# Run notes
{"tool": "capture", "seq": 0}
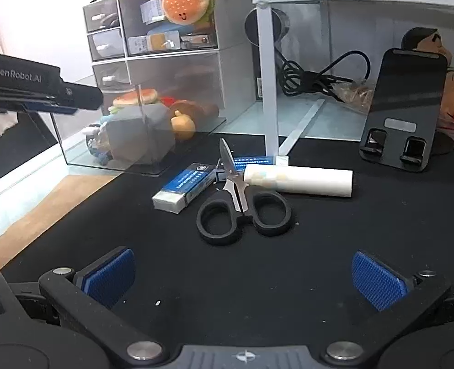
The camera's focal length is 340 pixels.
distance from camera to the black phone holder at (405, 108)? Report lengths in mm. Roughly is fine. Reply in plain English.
In camera coordinates, the black phone holder at (405, 108) has a depth of 266 millimetres.
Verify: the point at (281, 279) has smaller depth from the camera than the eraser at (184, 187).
yes
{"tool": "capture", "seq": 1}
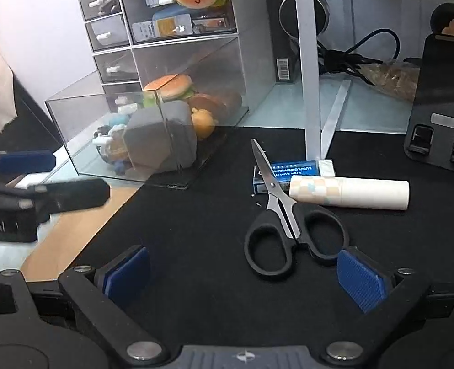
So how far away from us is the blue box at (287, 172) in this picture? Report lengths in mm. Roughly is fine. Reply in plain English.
Measured from the camera, the blue box at (287, 172) is 249 millimetres away.
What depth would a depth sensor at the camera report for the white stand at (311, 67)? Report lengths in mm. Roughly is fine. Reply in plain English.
The camera is separated from the white stand at (311, 67) by 215 millimetres.
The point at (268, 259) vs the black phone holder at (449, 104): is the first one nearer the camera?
yes
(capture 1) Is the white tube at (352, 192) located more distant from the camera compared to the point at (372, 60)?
no
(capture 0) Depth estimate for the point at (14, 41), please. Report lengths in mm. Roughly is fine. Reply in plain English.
The distance between the camera and the point at (14, 41) comes out to 749 millimetres.
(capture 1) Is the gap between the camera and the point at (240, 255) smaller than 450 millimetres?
yes
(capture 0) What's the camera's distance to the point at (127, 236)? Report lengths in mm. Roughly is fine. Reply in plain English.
The point at (127, 236) has a depth from the camera of 231 millimetres.
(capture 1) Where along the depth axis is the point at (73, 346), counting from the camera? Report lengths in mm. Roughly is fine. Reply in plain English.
Seen from the camera, the point at (73, 346) lies at a depth of 56 millimetres.
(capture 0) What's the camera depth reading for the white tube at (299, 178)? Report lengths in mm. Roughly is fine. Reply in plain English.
Along the camera's viewing axis, the white tube at (299, 178) is 243 millimetres out.
